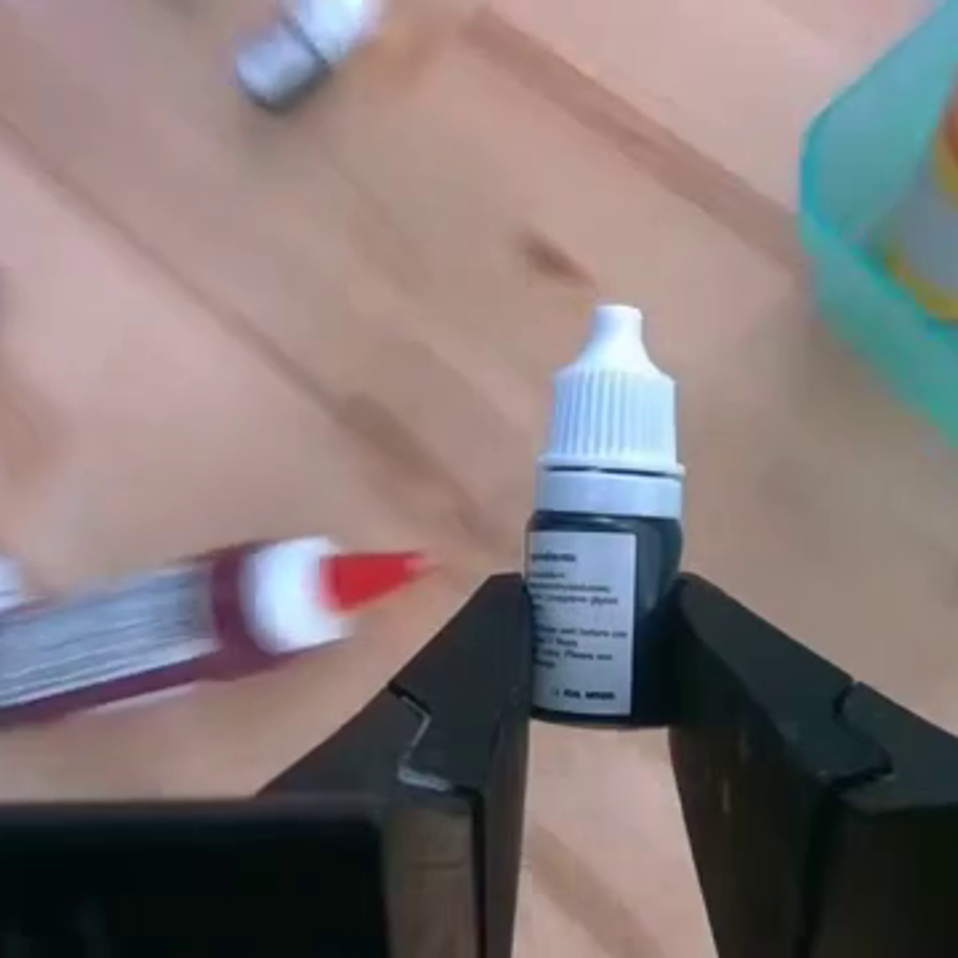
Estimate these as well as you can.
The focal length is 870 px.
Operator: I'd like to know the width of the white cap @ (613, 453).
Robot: 1.4 centimetres
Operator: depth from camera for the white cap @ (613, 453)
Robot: 9.9 centimetres
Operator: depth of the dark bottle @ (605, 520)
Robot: 9.7 centimetres
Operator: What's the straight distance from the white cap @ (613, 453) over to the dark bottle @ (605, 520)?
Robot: 0.8 centimetres
